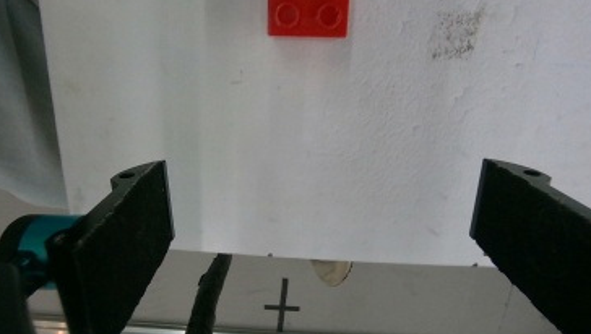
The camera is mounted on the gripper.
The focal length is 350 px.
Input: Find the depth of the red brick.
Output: Approximately 14 cm.
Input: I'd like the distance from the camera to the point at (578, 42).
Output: Approximately 19 cm.
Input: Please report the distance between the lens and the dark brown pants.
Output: Not in the image.
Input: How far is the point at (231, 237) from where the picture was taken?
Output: Approximately 22 cm.
